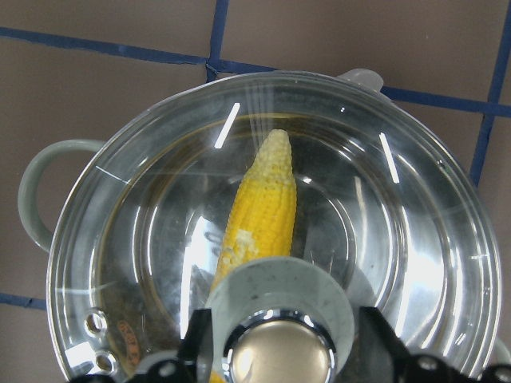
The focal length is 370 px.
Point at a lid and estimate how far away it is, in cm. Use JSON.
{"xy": [391, 219], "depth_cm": 26.0}
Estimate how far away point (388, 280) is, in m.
0.272
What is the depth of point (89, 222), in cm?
20.1
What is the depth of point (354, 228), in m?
0.290
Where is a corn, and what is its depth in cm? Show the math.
Pixel: (261, 219)
Opposite edges: (233, 206), (293, 221)
Size in pixels = √((293 - 233)² + (221 - 206)²) = 62 px
Real size ≈ 4.2 cm
Distance from the camera = focal length × real size / size in pixels = 370 × 4.2 / 62 = 25.1 cm
